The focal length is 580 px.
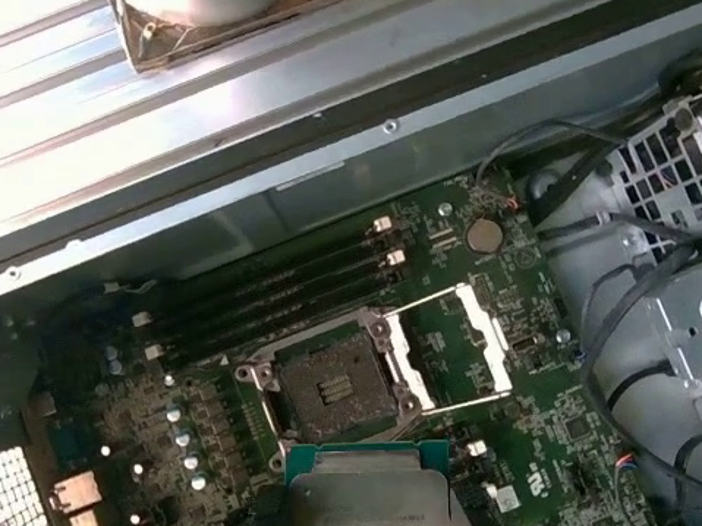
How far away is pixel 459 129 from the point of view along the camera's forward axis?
265 mm

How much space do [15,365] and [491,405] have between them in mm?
254

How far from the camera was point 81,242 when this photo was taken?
195 millimetres

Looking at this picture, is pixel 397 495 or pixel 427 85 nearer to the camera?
pixel 397 495

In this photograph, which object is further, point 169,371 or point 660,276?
point 169,371

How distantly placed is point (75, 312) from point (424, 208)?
0.206 m

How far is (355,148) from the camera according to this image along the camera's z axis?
20.0 cm

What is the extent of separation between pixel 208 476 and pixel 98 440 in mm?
69

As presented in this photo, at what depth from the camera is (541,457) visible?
13.08 inches

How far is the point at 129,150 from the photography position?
37.3cm

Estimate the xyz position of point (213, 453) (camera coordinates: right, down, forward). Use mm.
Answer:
(-80, 110, 330)

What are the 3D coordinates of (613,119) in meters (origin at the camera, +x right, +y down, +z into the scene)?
(0.156, -0.085, 0.352)

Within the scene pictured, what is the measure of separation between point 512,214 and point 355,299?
10.6 cm

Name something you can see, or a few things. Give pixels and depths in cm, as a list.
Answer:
- cpu cover [463,346]: 33.9 cm

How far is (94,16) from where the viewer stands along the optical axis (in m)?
0.388

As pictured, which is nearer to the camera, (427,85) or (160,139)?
(427,85)

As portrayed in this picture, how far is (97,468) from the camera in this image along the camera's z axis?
0.311 meters

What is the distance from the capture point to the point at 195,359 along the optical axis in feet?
1.106
